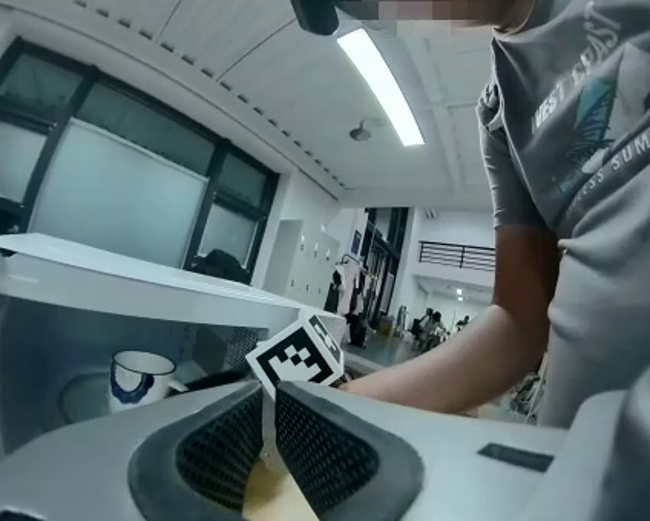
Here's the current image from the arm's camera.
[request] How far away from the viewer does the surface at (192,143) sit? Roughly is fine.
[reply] It's about 7 feet away.
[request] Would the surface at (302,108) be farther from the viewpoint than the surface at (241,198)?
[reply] no
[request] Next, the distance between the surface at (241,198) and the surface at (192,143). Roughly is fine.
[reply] Roughly 3 feet in a straight line.
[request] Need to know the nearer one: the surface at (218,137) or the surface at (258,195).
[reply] Closer: the surface at (218,137)
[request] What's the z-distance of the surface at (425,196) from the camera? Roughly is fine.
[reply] 11 feet or so.
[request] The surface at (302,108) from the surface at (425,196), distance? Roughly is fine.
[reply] Roughly 7 feet in a straight line.
